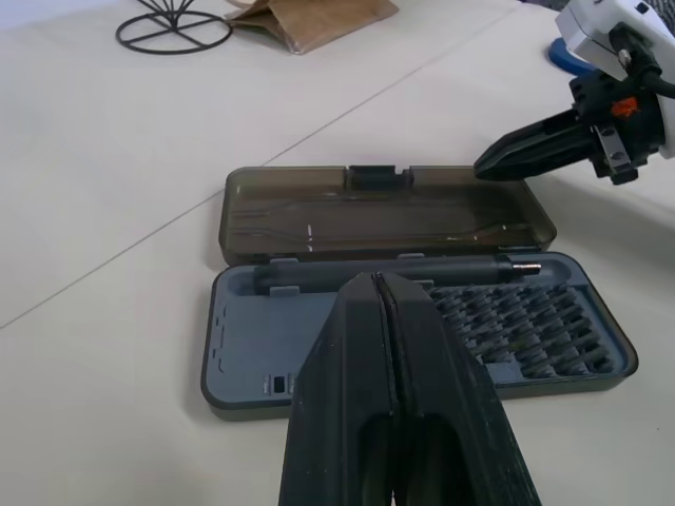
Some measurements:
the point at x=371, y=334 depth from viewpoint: 6.9 cm
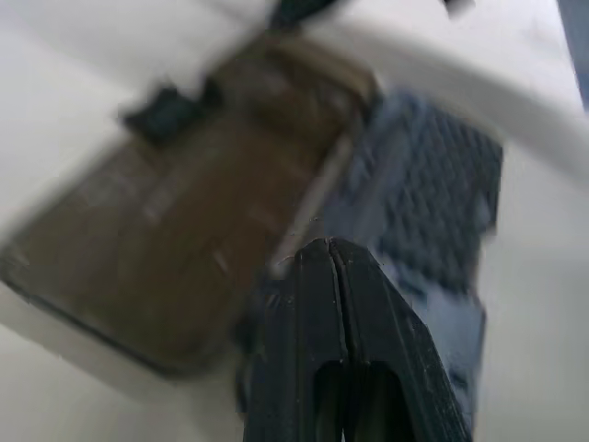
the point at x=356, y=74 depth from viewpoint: 23.9 cm
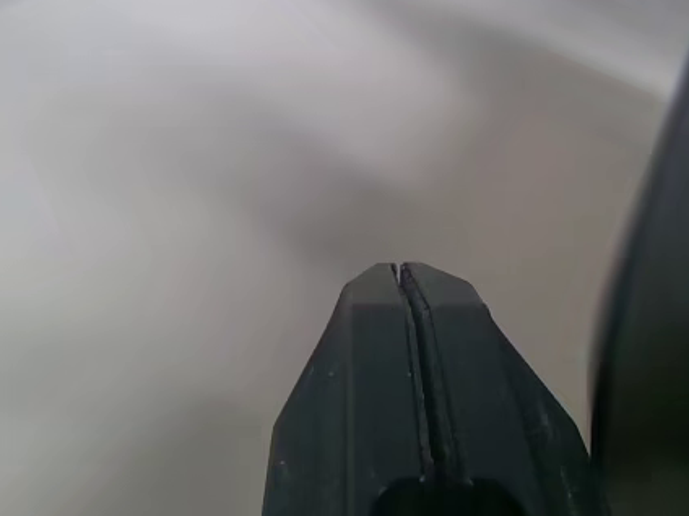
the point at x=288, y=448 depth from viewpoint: 6.4 cm
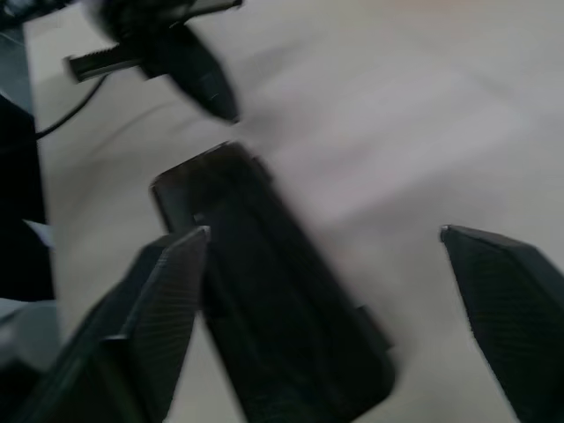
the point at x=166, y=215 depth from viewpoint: 25.6 cm
